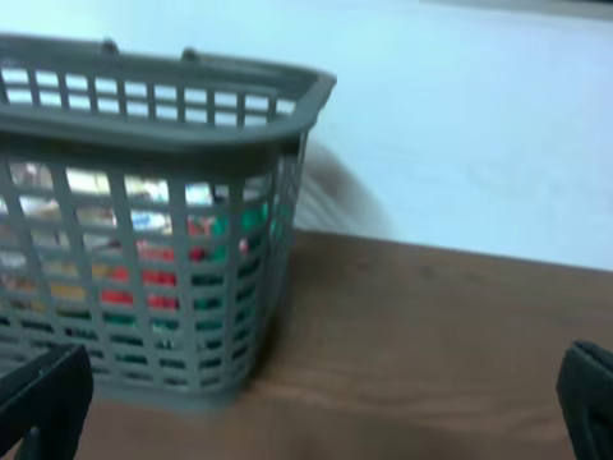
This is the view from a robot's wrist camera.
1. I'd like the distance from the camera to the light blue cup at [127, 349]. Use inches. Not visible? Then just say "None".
None
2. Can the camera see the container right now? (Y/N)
Y.
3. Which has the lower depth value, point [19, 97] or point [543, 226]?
Point [19, 97], it seems.
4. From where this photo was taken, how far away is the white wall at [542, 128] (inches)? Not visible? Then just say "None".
Looks like 22.5 inches.
